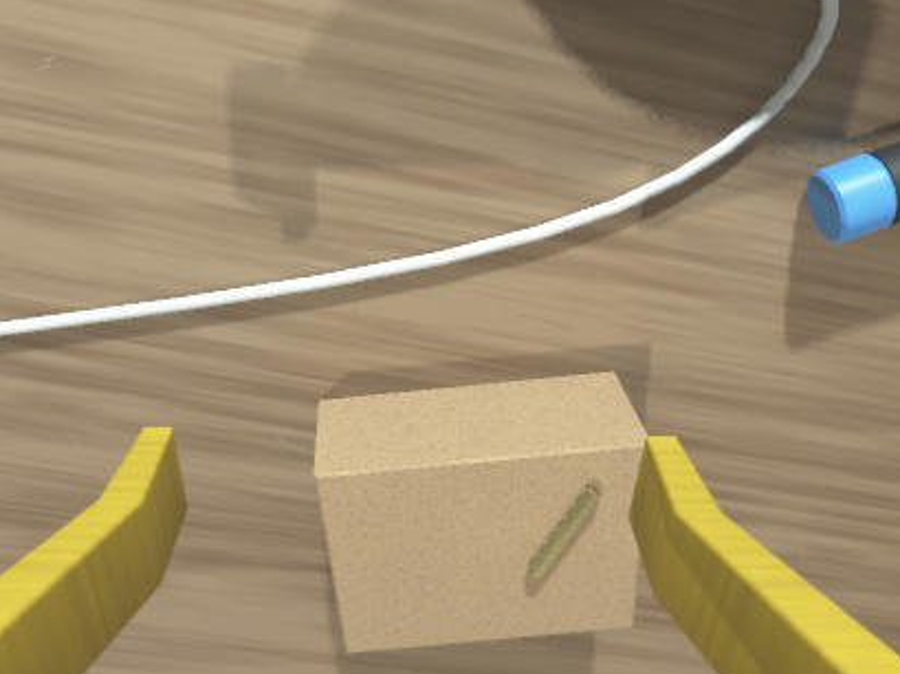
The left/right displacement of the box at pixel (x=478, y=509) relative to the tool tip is two centimetres right.
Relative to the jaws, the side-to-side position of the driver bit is four centimetres right.
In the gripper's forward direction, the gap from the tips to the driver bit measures four centimetres.
